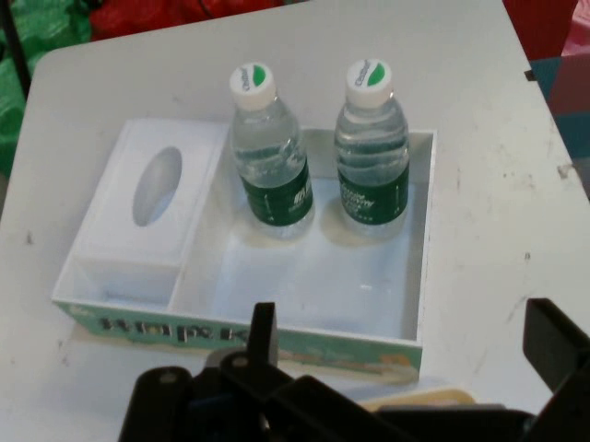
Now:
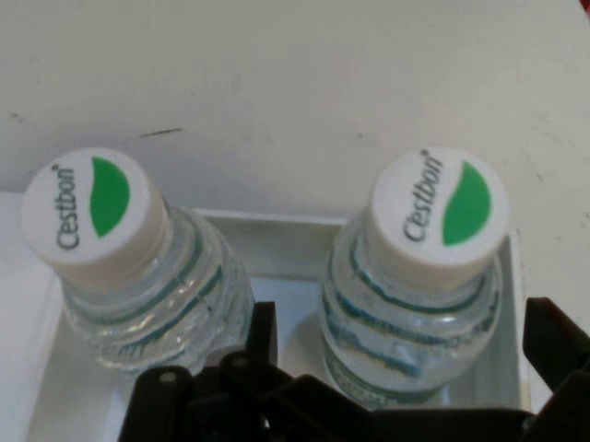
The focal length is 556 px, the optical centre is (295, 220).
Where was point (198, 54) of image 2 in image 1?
[281, 64]
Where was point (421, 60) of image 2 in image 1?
[414, 65]
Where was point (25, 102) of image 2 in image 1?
[181, 90]
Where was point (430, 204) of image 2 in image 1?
[365, 74]
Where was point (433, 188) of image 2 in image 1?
[367, 70]
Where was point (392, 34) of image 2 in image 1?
[397, 51]
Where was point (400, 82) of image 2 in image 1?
[400, 77]
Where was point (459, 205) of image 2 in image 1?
[374, 74]
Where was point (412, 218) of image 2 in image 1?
[358, 79]
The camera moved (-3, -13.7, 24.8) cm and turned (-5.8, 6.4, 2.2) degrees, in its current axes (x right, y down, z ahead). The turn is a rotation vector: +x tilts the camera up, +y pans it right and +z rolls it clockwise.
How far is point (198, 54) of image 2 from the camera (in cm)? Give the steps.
In image 1: (281, 64)
Lens distortion: small
Without the rotation = (281, 64) rotated by (5.8, -6.4, -2.2) degrees = (209, 1)
Disparity in y = 1 - 54 = -53 px
Pixels from centre = 1 - 220 = -219 px
Depth = (focal length * move down - pixels from centre * move ahead) / disparity = (556 * (-13.7) - (-219) * 24.8) / (-53) = (-7617.2 - (-5431.2)) / (-53) = -2186 / (-53) = 41.2 cm
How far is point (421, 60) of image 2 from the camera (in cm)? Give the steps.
In image 1: (414, 65)
Lens distortion: small
Without the rotation = (414, 65) rotated by (5.8, -6.4, -2.2) degrees = (346, 2)
Disparity in x = 346 - 421 = -75 px
Pixels from centre = 346 - 295 = 51 px
Depth = (focal length * move right - pixels from centre * move ahead) / disparity = (556 * (-3) - 51 * 24.8) / (-75) = (-1668 - 1264.8) / (-75) = -2932.8 / (-75) = 39.1 cm
